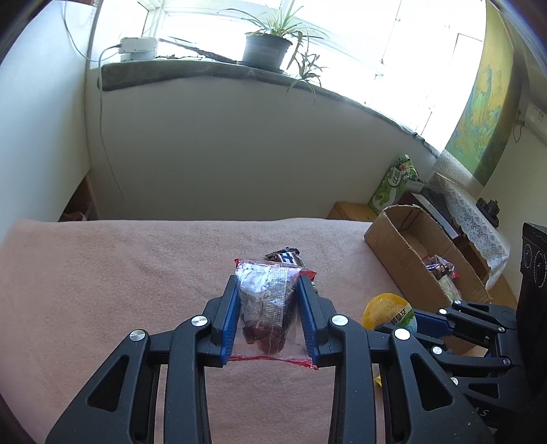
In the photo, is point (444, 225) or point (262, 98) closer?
point (262, 98)

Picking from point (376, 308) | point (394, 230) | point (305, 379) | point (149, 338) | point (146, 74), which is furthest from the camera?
point (146, 74)

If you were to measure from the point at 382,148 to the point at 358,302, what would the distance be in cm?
76.4

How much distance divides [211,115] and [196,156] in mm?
132

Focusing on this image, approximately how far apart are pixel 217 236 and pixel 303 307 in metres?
0.17

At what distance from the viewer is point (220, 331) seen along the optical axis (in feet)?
0.24

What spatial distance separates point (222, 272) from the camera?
214mm

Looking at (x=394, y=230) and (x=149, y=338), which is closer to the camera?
(x=149, y=338)

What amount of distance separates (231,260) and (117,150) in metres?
0.53

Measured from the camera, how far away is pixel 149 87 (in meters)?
0.39

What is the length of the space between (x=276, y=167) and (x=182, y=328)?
661 millimetres

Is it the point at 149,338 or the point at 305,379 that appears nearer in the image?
the point at 149,338

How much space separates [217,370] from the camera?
0.14 metres

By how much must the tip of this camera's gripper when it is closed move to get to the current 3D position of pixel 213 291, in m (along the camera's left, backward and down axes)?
(0.055, -0.065, 0.029)

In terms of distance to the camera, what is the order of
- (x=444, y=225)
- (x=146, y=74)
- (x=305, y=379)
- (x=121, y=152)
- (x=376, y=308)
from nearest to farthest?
(x=376, y=308), (x=305, y=379), (x=146, y=74), (x=121, y=152), (x=444, y=225)

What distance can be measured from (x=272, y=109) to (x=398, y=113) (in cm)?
163.3

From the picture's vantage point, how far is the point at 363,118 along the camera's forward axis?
2.062ft

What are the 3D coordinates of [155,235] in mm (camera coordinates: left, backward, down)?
(134, -221, 10)

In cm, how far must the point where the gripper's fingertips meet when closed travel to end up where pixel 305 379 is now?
10.9

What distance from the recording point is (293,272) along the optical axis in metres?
0.11

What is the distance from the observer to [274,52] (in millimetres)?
430

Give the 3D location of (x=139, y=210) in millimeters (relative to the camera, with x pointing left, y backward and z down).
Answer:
(450, -629, -57)

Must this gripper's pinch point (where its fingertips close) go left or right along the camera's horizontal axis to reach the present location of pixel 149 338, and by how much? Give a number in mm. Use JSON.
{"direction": "left", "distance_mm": 47}

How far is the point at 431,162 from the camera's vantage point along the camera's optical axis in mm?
881

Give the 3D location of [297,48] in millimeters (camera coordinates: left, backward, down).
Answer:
(-68, -370, -433)

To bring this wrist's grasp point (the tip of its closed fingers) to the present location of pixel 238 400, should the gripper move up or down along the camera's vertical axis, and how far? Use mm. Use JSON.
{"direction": "down", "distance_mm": 105}

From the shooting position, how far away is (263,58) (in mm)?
444
